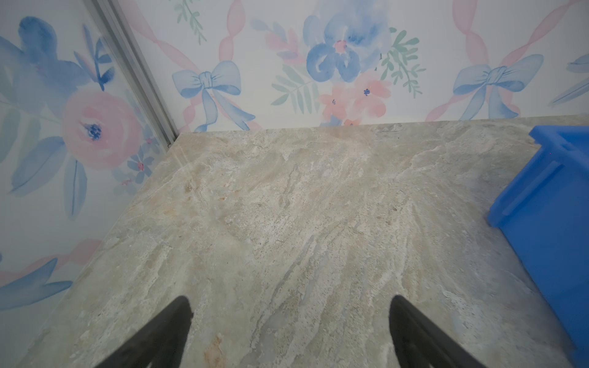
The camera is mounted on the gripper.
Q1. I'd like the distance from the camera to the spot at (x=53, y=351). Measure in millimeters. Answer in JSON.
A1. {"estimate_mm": 209}

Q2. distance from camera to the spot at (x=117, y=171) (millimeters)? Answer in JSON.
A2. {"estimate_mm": 382}

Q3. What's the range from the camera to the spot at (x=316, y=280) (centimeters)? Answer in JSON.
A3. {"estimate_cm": 23.7}

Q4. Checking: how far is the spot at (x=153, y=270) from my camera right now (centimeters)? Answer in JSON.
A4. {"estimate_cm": 26.1}

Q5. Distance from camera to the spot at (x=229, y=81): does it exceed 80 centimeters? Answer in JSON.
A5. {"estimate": false}

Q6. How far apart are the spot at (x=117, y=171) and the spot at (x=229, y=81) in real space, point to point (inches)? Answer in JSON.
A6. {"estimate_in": 10.5}

